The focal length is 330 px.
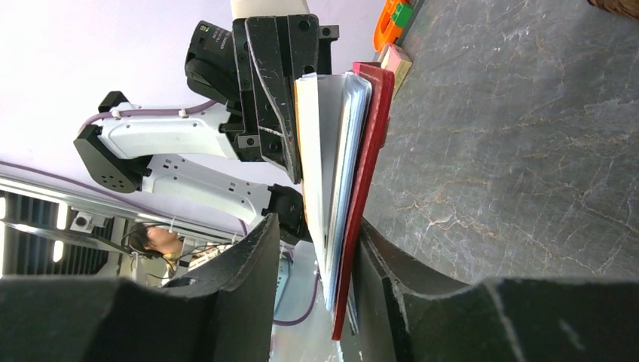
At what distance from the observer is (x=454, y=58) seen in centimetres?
38.0

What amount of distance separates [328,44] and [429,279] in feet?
0.74

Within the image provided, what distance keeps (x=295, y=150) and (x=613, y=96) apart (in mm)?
190

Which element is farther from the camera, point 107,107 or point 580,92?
point 107,107

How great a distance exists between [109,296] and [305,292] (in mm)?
714

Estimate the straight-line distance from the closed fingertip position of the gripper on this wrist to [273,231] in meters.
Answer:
0.03

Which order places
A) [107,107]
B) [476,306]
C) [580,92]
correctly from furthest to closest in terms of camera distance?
[107,107] > [580,92] > [476,306]

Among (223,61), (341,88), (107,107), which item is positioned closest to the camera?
(341,88)

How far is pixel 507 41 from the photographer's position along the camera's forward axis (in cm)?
29.7

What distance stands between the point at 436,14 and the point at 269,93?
0.37 meters

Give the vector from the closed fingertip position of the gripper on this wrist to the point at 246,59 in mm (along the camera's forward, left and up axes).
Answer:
(87, 51, 106)

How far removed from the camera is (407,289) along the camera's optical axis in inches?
2.54

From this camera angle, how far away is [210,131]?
37.8cm

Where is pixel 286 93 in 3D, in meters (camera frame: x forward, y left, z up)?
(0.212, 0.020, 0.057)

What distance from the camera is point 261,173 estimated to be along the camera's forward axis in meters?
0.88

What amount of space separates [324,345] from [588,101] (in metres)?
0.47

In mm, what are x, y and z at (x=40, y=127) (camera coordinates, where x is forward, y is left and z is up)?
(779, 670, 133)

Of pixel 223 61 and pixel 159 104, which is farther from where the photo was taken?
pixel 159 104

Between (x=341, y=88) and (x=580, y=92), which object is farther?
(x=580, y=92)

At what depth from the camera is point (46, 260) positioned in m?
3.20

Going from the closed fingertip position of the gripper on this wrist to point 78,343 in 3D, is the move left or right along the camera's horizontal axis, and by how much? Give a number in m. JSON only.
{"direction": "left", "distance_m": 0.021}

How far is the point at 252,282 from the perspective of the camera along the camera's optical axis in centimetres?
8.4

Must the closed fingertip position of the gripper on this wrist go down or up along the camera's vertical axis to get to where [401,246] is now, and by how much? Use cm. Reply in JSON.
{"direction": "down", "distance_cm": 5.8}

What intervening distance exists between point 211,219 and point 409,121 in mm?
645

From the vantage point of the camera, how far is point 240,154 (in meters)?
0.40

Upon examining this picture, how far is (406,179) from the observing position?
1.356 ft

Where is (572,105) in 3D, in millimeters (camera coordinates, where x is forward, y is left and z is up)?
(214, -169, 51)
